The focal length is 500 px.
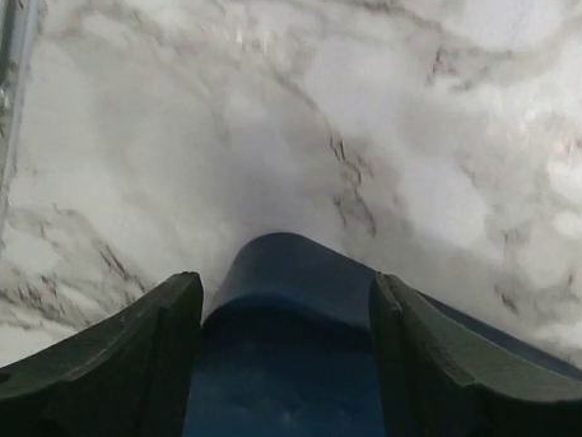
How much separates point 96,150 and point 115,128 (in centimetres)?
1.2

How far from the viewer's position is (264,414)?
15.1 cm

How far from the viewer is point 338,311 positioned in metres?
0.15

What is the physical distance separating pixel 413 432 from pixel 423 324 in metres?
0.02

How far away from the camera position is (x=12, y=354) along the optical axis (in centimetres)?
22.5

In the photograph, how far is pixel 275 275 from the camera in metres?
0.16

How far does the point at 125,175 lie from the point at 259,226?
0.181ft

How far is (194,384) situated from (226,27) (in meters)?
0.12

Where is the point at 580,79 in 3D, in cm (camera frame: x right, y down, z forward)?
(10.3, -5.0, 17.4)

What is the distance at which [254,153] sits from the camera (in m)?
0.19

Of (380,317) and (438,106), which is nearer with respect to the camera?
(380,317)

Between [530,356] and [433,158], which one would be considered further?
[530,356]

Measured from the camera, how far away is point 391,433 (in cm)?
11.7

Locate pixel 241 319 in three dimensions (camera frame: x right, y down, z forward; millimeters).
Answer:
(-15, 30, 147)

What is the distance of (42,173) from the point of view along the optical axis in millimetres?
196

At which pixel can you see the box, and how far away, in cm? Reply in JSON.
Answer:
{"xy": [279, 395], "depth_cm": 15.0}

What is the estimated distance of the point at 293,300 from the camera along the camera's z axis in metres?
0.15

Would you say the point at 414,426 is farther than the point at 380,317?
No
